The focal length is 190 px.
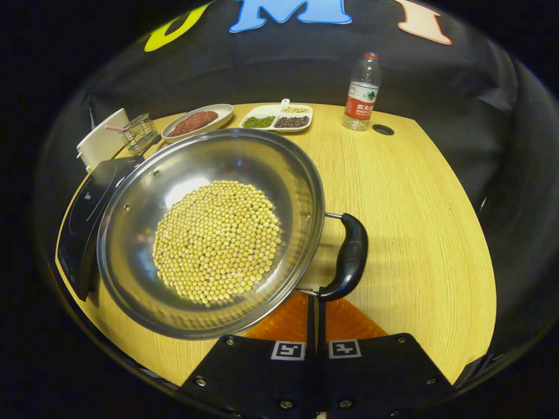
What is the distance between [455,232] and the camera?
6.96 inches

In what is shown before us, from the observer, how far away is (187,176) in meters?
0.256

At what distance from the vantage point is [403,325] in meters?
0.124

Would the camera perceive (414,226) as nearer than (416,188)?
Yes

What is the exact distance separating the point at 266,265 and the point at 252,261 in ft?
0.055

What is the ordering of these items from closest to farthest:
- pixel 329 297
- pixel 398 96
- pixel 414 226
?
1. pixel 329 297
2. pixel 414 226
3. pixel 398 96

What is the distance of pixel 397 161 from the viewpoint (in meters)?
0.284

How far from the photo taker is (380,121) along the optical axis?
15.65 inches

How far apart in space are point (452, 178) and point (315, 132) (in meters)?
0.306

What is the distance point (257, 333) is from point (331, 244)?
0.474ft

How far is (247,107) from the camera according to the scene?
0.499m

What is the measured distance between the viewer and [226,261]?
0.189m

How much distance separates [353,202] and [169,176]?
0.273 metres

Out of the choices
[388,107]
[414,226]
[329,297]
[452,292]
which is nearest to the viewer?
[329,297]

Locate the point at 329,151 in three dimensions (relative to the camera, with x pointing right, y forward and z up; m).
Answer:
(0.087, 0.317, 0.122)

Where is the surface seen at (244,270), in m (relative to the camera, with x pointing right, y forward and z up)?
(-0.038, 0.180, -0.069)

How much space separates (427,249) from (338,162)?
0.208 meters

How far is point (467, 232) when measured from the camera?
172mm

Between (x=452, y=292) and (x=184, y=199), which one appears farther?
(x=184, y=199)

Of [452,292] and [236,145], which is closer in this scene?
[452,292]

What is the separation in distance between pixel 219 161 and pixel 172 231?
0.418ft

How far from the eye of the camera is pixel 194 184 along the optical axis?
0.257m

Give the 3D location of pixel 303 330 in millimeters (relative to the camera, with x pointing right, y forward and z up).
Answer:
(9, 82, -75)
